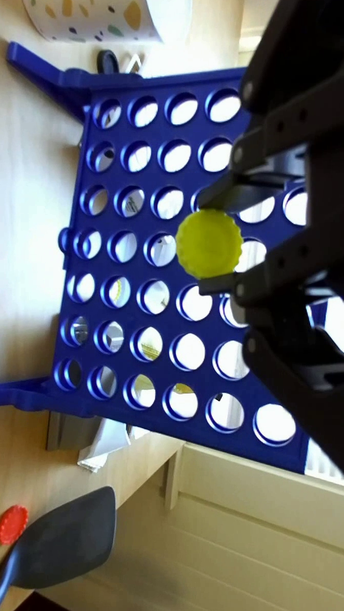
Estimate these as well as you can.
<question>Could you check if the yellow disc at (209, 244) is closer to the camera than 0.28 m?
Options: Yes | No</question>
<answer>Yes</answer>
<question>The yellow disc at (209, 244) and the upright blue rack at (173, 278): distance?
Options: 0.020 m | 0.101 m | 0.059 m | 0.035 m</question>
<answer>0.101 m</answer>
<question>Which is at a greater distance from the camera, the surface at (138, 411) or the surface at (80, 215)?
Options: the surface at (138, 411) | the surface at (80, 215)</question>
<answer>the surface at (80, 215)</answer>
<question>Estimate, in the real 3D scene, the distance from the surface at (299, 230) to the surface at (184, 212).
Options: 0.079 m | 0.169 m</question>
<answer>0.079 m</answer>
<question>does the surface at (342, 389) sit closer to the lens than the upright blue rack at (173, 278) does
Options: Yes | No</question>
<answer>Yes</answer>
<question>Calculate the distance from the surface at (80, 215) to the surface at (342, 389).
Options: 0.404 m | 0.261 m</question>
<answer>0.261 m</answer>
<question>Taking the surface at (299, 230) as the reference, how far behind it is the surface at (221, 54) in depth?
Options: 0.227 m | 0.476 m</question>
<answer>0.476 m</answer>
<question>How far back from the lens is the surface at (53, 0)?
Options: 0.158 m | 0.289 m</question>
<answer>0.289 m</answer>
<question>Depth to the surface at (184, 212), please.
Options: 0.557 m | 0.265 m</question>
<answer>0.265 m</answer>
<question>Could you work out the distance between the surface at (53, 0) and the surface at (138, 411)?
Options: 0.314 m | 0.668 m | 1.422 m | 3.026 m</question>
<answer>0.314 m</answer>
